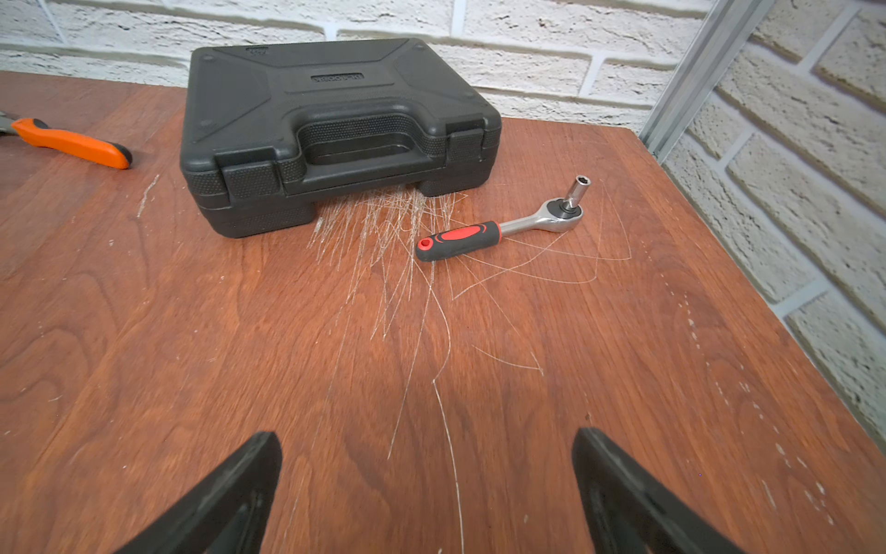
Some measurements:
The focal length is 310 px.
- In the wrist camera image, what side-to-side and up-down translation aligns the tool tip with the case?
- left: 86 millimeters / up: 79 millimeters
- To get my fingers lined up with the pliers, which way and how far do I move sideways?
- left: 271 millimeters
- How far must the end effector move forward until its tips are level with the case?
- 177 millimeters
